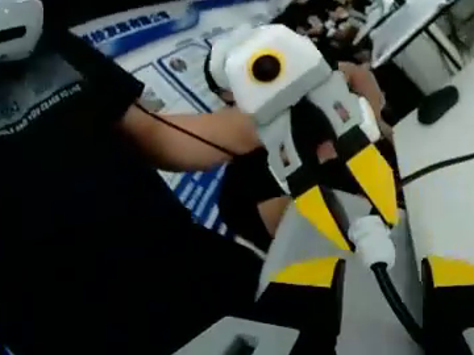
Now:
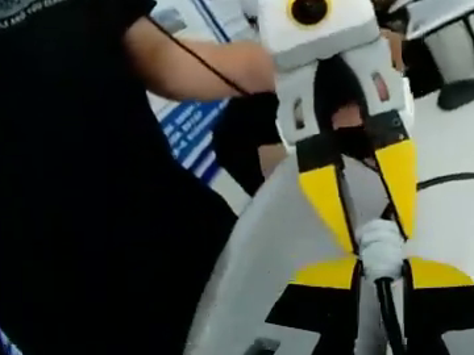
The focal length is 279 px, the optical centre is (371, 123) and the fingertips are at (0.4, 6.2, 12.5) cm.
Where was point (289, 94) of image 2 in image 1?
[273, 142]
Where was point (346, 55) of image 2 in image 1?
[310, 96]
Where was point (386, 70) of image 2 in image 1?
[344, 97]
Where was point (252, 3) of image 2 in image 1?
[220, 74]
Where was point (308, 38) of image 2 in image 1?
[274, 92]
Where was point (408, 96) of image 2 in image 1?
[367, 112]
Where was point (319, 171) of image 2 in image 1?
[308, 193]
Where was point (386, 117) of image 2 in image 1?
[350, 133]
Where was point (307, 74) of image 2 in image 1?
[283, 120]
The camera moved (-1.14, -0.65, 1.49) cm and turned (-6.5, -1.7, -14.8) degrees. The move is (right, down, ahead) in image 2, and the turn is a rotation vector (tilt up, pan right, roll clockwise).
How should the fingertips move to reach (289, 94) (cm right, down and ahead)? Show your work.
Match in image 1: (273, 142)
Lens distortion: small
Without the rotation = (273, 142) rotated by (6.5, 1.7, 14.8) degrees = (284, 86)
Parallax in y = 86 - 94 = -8 px, too small to triangulate
Estimated depth: about 17.7 cm
Right of the camera: about -5.4 cm
Down from the camera: about -2.0 cm
Offset = (right, down, depth) - fingertips = (-5.4, -2.0, 17.7) - (0.4, 6.2, 12.5) = (-5.8, -8.2, 5.2) cm
Between the fingers? no
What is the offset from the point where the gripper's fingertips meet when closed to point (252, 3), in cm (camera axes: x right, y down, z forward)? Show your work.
Match in image 1: (220, 74)
Lens distortion: too large to triangulate
Estimated depth: about 15.8 cm
Right of the camera: about -7.8 cm
Down from the camera: about -7.9 cm
Offset = (right, down, depth) - fingertips = (-7.8, -7.9, 15.8) - (0.4, 6.2, 12.5) = (-8.2, -14.1, 3.3) cm
Between the fingers? no
